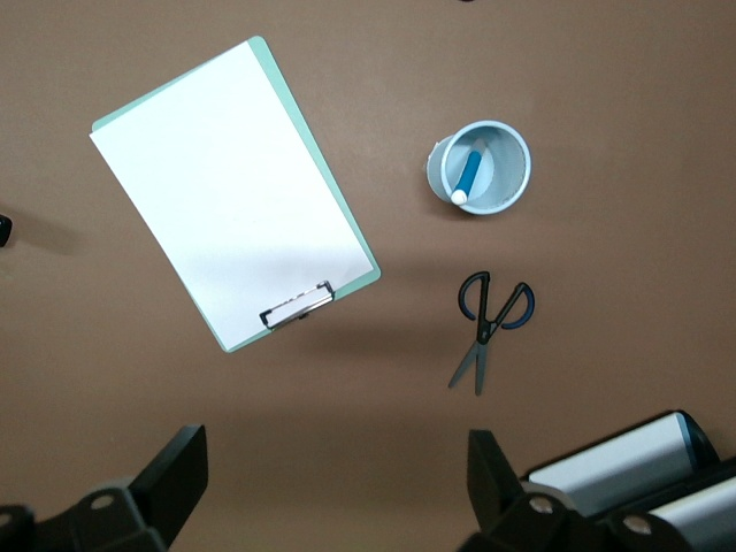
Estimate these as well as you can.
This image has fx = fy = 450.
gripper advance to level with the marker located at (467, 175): 30.0 cm
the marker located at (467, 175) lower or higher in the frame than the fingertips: higher
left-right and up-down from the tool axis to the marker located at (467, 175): 11.1 cm to the right and 12.9 cm up
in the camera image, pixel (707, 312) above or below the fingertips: above
